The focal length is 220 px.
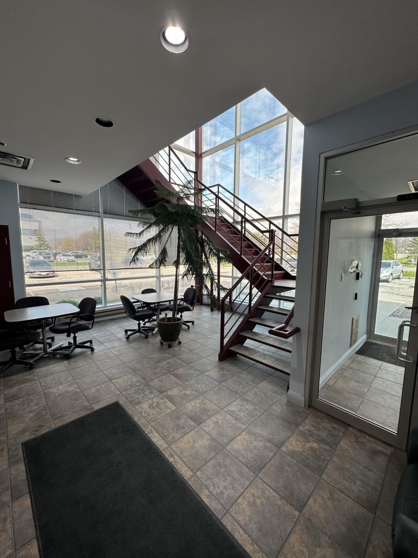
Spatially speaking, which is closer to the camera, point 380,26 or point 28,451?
point 380,26

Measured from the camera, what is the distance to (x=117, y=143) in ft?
9.18

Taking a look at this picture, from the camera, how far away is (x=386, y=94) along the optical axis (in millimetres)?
1781

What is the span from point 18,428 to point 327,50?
4.10 metres

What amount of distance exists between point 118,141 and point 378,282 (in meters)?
3.48

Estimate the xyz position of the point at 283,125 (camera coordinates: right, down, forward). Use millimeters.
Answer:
(1950, -4001, 5723)

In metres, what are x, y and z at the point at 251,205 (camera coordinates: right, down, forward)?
(1.25, -2.17, 6.50)

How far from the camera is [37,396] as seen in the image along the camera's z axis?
8.93 feet

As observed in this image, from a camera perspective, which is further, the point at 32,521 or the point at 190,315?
the point at 190,315

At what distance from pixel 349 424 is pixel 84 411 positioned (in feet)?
9.39

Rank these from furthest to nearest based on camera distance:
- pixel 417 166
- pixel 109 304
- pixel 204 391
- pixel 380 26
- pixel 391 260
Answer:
1. pixel 109 304
2. pixel 204 391
3. pixel 391 260
4. pixel 417 166
5. pixel 380 26

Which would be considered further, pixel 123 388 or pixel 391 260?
pixel 123 388

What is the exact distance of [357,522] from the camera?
143cm

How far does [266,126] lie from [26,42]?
237 inches

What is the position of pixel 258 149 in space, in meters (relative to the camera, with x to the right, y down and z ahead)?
(1.44, -3.73, 6.32)

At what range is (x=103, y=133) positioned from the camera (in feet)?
8.42

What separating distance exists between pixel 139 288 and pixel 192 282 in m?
2.04

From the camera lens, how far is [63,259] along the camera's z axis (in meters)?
5.19

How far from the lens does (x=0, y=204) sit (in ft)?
14.0

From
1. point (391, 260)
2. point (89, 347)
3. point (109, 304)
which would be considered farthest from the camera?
point (109, 304)

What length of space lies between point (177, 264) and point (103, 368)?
205cm

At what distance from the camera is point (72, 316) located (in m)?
3.76

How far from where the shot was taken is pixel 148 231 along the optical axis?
6.60 meters
